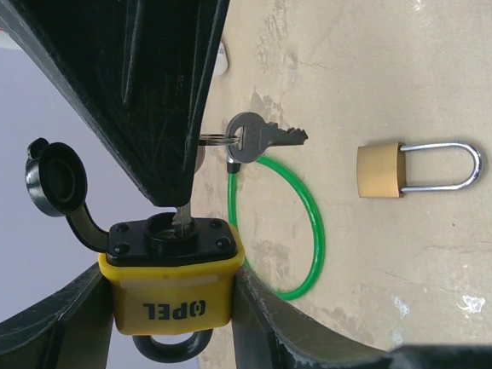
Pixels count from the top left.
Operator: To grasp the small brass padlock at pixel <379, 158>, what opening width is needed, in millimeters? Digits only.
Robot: 45
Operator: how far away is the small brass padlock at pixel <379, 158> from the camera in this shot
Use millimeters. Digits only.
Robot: 377
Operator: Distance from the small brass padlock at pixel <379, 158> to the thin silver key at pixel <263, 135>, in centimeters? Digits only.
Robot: 30.8
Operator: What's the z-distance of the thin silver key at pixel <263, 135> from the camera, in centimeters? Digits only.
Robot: 12.1
